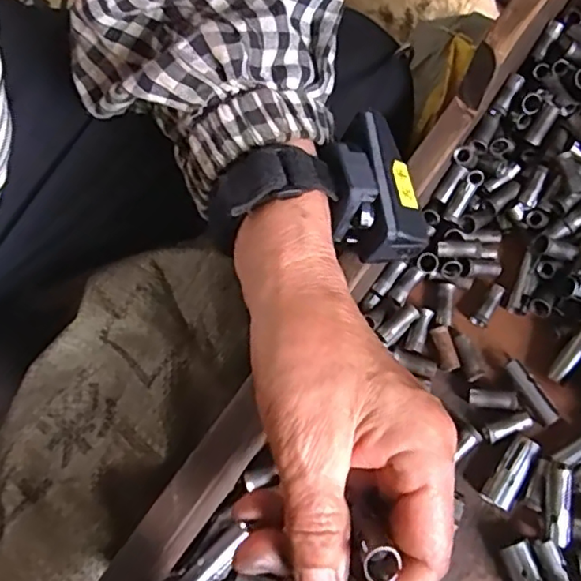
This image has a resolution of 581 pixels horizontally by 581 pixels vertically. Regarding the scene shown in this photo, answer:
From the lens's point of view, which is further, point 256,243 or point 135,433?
point 135,433

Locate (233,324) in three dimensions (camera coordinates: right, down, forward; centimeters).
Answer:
(-3.3, 1.9, 35.8)

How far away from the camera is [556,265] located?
0.323 m

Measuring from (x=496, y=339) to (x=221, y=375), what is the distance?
15.7 cm

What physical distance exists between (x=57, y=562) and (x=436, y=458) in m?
0.207

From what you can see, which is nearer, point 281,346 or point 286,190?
point 281,346

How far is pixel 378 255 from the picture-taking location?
0.281m

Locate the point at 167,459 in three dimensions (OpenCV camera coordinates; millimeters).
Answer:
(-64, 89, 338)

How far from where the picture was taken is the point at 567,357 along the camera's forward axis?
0.312 meters

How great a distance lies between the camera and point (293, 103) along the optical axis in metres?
0.269

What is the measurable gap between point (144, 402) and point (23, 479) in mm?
68

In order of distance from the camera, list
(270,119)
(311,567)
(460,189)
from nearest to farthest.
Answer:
(311,567) → (270,119) → (460,189)

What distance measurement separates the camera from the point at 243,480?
1.049 feet

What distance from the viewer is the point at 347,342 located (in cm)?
21.8

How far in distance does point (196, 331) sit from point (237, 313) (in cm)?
2.5

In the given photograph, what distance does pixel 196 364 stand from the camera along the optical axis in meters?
0.346

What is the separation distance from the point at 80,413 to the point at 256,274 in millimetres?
162

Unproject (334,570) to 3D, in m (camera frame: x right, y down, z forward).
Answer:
(0.015, 0.094, 0.211)

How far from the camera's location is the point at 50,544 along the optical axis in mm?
318

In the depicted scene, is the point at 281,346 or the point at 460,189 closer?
the point at 281,346

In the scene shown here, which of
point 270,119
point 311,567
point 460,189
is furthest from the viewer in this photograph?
point 460,189

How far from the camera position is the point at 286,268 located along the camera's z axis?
9.24 inches

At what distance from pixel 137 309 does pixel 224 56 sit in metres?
0.158
